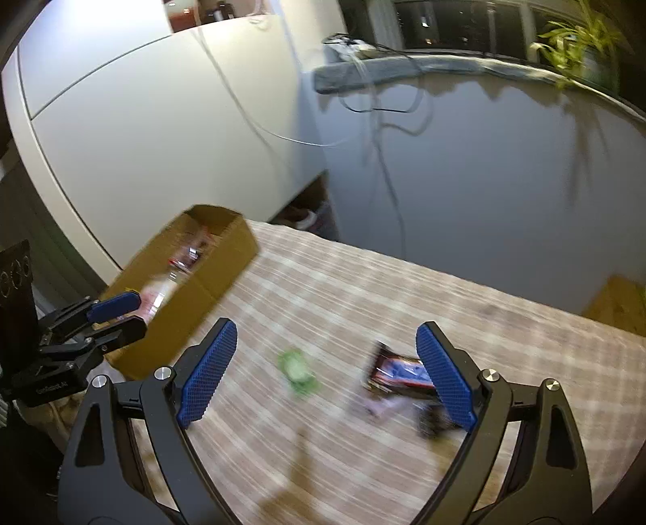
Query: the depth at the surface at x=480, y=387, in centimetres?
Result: Roughly 6.1 cm from the viewpoint.
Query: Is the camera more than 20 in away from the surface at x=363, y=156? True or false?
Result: true
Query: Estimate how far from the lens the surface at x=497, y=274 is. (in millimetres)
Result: Its depth is about 624 mm.
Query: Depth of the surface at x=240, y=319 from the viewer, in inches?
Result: 10.5 in or so.
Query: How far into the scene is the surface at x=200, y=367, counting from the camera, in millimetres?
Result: The depth is 74 mm.
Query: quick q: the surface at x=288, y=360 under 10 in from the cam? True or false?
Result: true
